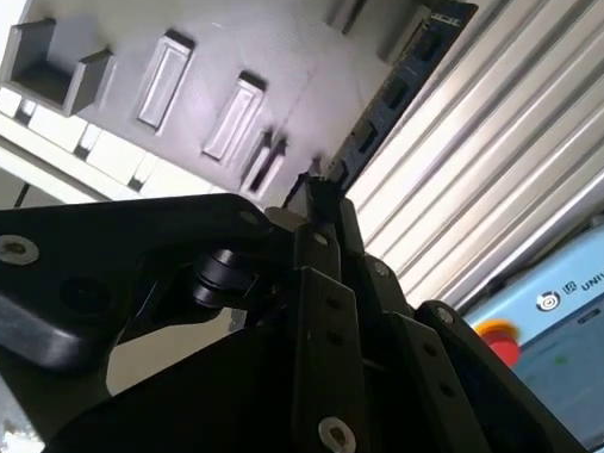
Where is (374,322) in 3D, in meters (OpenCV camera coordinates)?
(0.016, 0.022, 0.106)

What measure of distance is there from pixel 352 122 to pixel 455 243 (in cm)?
12.6

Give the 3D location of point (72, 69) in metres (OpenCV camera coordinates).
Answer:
(-0.136, -0.093, 0.279)

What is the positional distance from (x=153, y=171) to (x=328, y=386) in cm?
27.6

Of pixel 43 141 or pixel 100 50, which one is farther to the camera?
pixel 43 141

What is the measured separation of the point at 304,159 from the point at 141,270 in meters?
0.23

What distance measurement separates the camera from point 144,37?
0.892 feet

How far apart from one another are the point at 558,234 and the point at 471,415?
318 mm

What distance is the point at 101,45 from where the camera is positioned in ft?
0.90

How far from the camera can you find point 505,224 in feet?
1.13

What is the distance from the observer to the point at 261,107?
292 millimetres

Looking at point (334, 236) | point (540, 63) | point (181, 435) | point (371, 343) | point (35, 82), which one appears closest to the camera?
point (181, 435)

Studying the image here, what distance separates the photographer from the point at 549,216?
1.119ft

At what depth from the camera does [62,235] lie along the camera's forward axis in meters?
0.08

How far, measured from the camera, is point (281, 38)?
0.27 meters

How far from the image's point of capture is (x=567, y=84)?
0.972ft

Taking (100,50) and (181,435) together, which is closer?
(181,435)

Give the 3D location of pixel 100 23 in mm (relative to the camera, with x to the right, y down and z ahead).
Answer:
(-115, -116, 268)

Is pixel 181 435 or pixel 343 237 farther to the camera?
pixel 343 237

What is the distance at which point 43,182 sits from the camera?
32.0 cm

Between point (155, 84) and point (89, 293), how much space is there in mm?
237

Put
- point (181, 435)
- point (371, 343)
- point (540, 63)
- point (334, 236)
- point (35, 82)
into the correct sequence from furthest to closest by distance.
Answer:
point (540, 63)
point (35, 82)
point (334, 236)
point (371, 343)
point (181, 435)

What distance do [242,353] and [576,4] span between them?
300 mm
